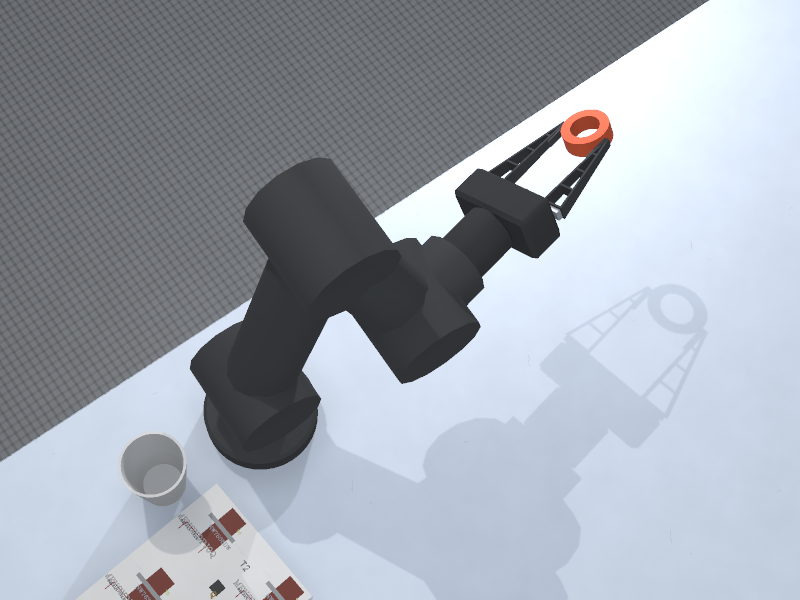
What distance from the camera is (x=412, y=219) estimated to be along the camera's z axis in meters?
1.59

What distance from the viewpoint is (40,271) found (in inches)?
87.82

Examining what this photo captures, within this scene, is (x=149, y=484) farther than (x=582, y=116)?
Yes

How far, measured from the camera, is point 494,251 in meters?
1.28

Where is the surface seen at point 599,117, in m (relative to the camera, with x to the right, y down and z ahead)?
(0.210, -0.192, 1.346)

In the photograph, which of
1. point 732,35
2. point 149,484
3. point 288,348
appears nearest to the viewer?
point 288,348

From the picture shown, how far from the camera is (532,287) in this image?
1566mm

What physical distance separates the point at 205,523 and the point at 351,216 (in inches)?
19.28

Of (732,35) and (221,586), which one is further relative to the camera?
(732,35)

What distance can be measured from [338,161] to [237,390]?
1.06m

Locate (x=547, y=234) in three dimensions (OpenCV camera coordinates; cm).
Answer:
(14.9, -6.6, 128.8)

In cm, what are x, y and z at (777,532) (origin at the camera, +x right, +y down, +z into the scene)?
(43.3, 26.7, 146.7)

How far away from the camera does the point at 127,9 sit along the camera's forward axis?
243.2 centimetres

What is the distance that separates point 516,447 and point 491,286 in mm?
203

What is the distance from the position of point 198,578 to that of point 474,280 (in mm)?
464

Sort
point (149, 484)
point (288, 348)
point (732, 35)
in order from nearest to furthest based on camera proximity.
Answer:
point (288, 348)
point (149, 484)
point (732, 35)

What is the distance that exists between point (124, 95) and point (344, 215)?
137.3 cm

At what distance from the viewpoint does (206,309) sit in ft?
7.28

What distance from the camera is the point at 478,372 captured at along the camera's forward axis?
1.52 meters

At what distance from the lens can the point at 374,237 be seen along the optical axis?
1.11 meters

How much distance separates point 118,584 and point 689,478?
2.163ft

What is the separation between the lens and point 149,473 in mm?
1458
